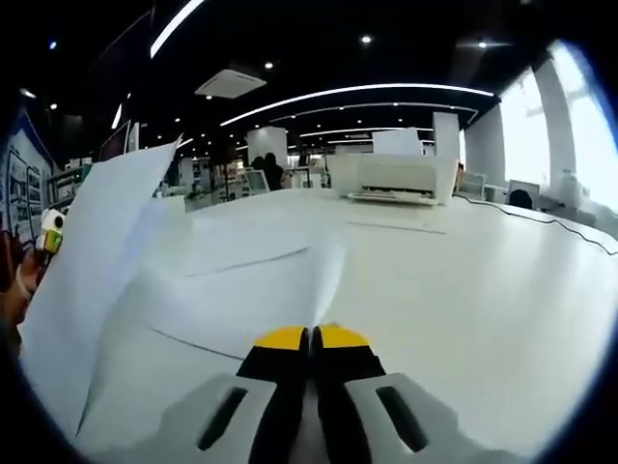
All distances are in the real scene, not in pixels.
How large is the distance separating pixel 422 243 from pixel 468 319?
0.16m

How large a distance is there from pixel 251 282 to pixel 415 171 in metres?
0.57

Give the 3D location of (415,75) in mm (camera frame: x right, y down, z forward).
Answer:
(1985, -2984, 2534)

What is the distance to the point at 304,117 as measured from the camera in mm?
4897

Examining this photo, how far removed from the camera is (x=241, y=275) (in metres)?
0.20

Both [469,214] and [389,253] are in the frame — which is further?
[469,214]

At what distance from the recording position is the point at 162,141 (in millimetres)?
4153

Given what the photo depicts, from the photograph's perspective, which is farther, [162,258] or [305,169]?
[305,169]

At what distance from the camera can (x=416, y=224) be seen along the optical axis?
0.34 metres

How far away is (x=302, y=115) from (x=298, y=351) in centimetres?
584.3

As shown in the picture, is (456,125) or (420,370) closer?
(420,370)

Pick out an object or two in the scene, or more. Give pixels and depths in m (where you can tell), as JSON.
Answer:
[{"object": "white table", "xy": [463, 280], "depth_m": 0.156}, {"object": "white printer", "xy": [391, 178], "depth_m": 0.599}, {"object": "black cable", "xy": [542, 221]}]

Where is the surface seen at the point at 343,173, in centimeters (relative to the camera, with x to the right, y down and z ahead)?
(11.1, -20.3, 64.4)

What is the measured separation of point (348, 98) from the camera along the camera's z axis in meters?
4.06

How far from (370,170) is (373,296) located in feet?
1.77

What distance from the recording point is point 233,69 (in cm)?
208.7

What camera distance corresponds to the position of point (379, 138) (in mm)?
813

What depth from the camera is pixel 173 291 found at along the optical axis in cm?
16.7
